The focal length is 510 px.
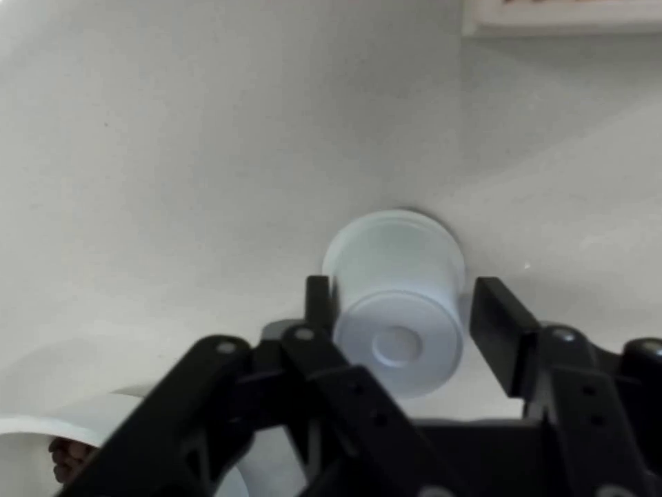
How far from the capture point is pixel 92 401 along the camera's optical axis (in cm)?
21.4

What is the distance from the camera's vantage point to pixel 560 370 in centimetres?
10.4

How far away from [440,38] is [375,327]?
0.09m

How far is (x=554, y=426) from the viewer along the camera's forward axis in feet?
0.30

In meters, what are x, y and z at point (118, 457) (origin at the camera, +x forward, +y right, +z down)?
(0.083, -0.035, 0.035)

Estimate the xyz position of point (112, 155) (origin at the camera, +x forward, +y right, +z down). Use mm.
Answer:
(188, -83, -35)

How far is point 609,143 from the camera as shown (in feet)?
0.51

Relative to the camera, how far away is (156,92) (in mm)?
177

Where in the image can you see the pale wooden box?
(607, 19)

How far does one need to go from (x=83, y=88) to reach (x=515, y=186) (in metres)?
0.15

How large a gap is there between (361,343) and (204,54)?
0.11m

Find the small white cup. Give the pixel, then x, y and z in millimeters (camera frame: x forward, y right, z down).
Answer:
[397,346], at (141, 18, 27)

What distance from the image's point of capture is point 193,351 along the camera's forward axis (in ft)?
0.38

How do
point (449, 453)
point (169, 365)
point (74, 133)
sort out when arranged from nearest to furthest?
point (449, 453), point (74, 133), point (169, 365)

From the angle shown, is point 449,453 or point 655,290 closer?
point 449,453

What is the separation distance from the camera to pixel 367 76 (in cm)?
16.2

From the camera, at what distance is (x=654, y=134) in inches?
6.03

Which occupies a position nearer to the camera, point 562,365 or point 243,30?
point 562,365

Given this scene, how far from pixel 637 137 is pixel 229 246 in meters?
0.14
